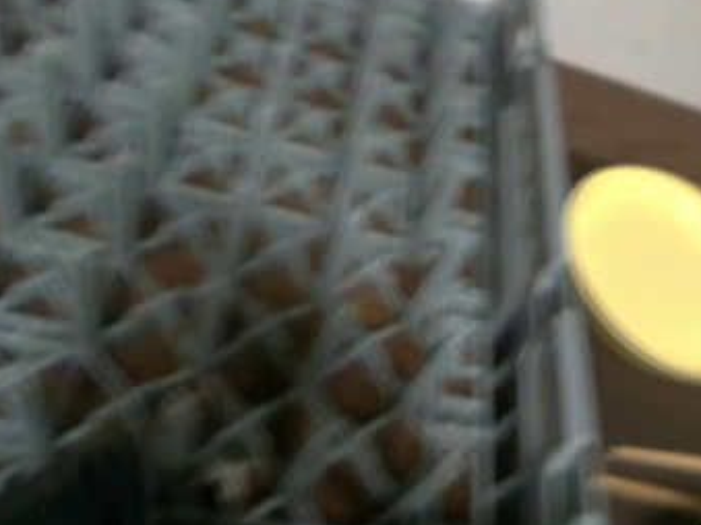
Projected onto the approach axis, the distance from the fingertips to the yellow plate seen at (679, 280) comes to 367mm.
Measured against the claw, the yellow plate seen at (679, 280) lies right.
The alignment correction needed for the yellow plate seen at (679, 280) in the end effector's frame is 174mm right and 184mm down.
